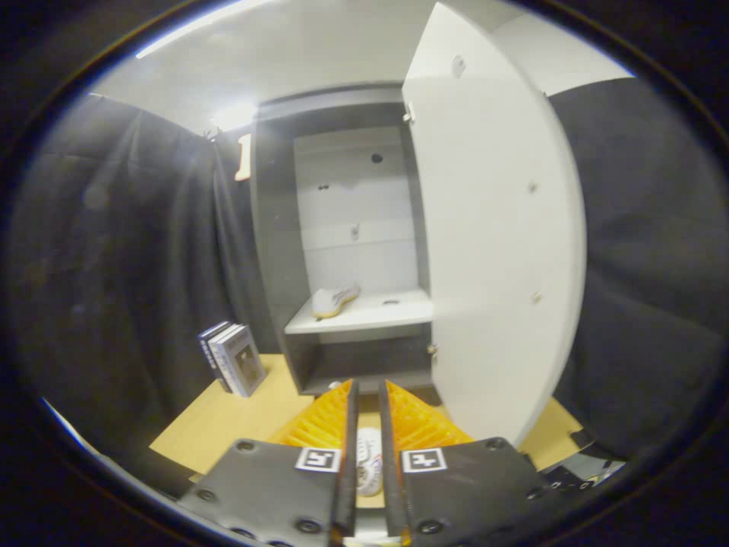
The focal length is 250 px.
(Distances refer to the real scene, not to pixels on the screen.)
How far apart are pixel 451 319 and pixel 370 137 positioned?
0.659 metres

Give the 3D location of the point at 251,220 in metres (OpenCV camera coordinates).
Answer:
(-0.491, -0.265, 0.985)

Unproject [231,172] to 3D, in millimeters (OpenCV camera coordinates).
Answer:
(-637, -554, 977)

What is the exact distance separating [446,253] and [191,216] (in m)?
0.999

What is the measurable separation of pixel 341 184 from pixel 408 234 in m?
0.269

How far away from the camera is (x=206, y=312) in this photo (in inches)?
33.89

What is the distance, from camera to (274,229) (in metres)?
0.532

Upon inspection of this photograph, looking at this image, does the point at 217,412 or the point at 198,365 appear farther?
the point at 198,365

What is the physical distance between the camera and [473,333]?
1.013 ft

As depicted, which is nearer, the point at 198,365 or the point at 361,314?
the point at 361,314

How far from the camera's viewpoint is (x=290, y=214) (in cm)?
65.0

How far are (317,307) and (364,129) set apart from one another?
0.631 metres

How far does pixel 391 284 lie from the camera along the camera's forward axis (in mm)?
779

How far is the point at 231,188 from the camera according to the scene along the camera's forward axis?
97.6 centimetres

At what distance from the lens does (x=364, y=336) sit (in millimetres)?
801

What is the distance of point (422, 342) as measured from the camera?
0.741 meters

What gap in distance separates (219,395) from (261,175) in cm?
78.6

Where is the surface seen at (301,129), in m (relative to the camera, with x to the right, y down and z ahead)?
(-0.176, -0.449, 0.554)

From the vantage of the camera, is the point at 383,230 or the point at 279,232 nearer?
the point at 279,232

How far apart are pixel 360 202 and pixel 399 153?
0.222 m

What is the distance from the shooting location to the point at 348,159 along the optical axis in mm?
696
